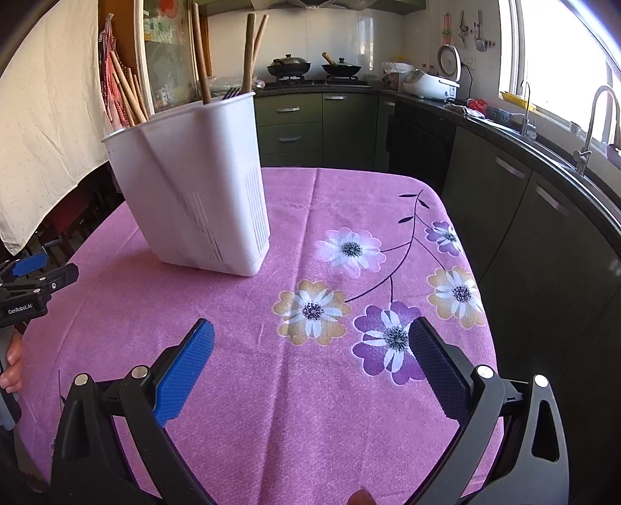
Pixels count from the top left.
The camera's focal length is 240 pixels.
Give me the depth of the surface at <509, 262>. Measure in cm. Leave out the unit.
55.7
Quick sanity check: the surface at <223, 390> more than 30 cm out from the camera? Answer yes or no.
No
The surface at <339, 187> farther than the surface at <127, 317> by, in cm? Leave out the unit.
16.0
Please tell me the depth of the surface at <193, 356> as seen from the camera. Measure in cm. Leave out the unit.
8.8
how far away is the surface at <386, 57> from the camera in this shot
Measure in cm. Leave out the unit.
151.0
